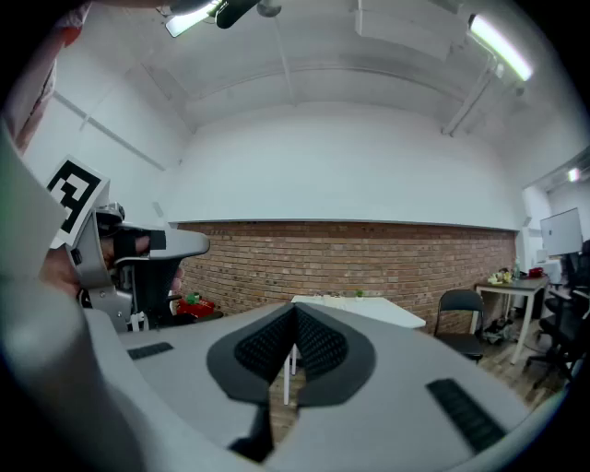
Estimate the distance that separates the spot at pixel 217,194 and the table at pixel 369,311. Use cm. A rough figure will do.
174
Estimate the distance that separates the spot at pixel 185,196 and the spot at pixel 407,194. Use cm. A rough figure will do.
246
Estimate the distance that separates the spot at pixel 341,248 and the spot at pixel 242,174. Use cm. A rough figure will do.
124
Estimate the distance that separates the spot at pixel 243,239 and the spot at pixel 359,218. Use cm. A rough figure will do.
111
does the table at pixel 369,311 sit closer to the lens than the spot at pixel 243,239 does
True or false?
true
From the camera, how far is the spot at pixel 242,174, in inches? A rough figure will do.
54
